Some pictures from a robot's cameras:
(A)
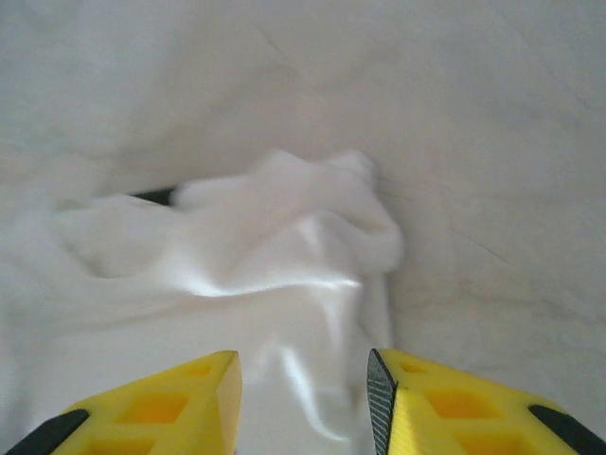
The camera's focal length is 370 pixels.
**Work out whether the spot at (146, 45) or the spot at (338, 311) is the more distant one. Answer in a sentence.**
The more distant is the spot at (146, 45).

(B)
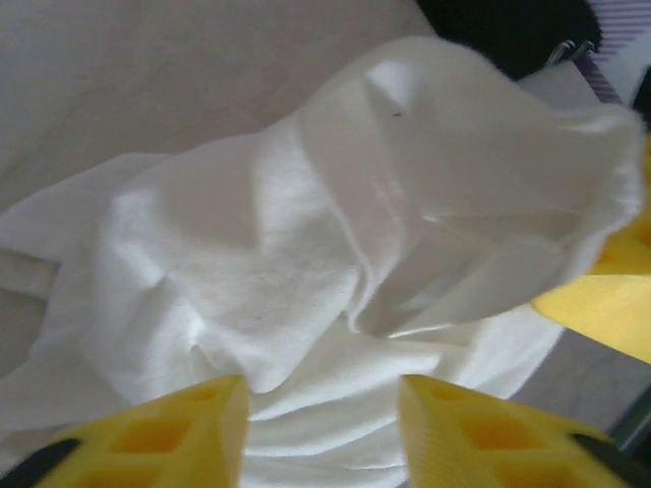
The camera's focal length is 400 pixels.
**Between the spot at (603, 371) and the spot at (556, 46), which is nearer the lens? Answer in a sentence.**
The closer one is the spot at (603, 371).

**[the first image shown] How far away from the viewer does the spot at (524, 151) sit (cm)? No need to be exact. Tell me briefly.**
14 cm or so.

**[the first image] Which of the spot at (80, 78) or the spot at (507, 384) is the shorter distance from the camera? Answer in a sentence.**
The spot at (507, 384) is the nearer one.

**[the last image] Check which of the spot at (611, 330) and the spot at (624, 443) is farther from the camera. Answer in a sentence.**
The spot at (624, 443), it's more distant.

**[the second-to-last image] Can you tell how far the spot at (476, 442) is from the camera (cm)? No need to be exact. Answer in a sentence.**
That's 6 cm.

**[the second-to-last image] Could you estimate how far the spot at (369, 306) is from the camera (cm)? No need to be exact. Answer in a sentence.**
It's 16 cm away.

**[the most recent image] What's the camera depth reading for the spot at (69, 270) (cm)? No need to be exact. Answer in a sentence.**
I'd estimate 23 cm.

